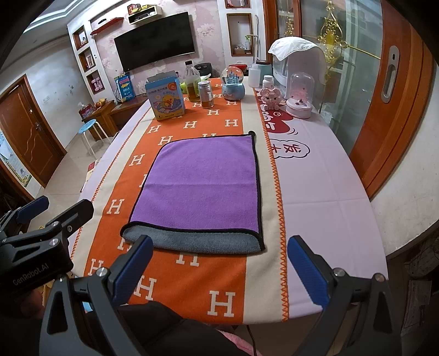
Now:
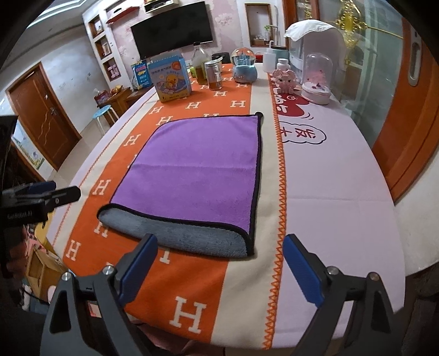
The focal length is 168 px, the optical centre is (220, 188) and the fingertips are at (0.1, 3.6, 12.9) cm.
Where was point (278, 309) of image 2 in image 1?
[289, 287]
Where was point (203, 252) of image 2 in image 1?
[226, 252]
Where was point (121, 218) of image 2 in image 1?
[147, 234]
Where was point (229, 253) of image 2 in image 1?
[247, 250]
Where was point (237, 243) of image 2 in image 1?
[251, 242]
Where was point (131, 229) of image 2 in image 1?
[160, 242]
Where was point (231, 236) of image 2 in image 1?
[246, 237]
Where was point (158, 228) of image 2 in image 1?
[185, 239]
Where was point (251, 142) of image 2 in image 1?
[249, 160]
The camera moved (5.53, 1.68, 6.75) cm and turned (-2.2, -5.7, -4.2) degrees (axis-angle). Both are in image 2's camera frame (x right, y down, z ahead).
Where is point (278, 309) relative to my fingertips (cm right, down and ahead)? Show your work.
Same point in image 1: (289, 287)
Lens distortion: too large to triangulate
Depth by eye ≈ 16.6 cm
Right of the camera ≈ 7.5 cm
Down from the camera ≈ 15.6 cm
From the fingertips = (right, down, depth) - fingertips = (7.5, 15.6, 16.6) - (0.1, 3.6, 12.9) = (7.4, 12.0, 3.7) cm
Is that point where the fingertips would close? no
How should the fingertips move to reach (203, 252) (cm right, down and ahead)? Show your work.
Same point in image 1: (226, 252)
Lens distortion: small
Corrected for the turn = (226, 252) rotated by (2.2, 5.7, 4.2) degrees = (238, 246)
Shift in x = 238 - 203 = 35 px
Pixels from centre = 238 - 220 = 18 px
Depth = (focal length · move right - pixels from centre · move ahead) / shift = (168 · 5.53 - 18 · 6.75) / 35 = (929.04 - 121.5) / 35 = 807.54 / 35 = 23.1 cm
Right of the camera ≈ -2.5 cm
Down from the camera ≈ 9.4 cm
From the fingertips = (right, down, depth) - fingertips = (-2.5, 9.4, 23.1) - (0.1, 3.6, 12.9) = (-2.6, 5.8, 10.2) cm
Is that point where the fingertips would close? no
